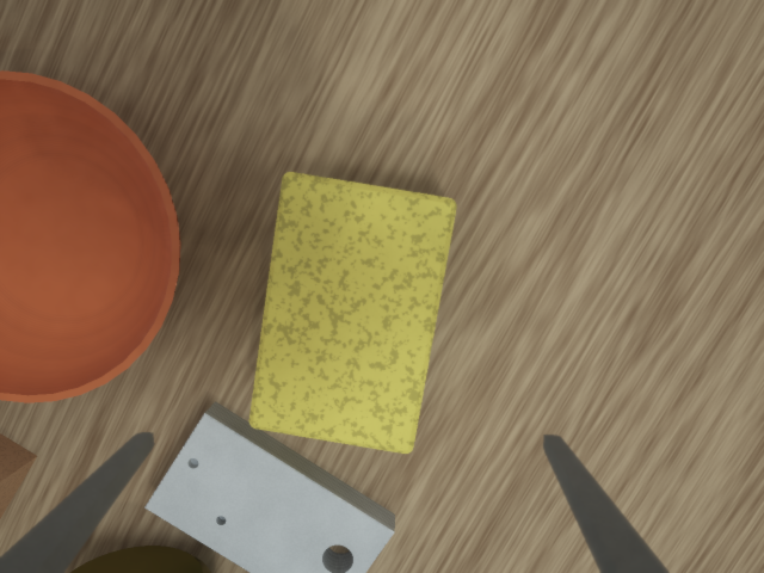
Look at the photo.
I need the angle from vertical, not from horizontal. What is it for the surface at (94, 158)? 60°
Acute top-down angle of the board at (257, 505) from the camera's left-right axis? 33°
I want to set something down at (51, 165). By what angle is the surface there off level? 2°
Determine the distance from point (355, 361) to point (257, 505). 0.09 metres
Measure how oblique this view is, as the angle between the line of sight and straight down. 8°
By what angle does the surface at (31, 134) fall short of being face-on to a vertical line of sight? 39°
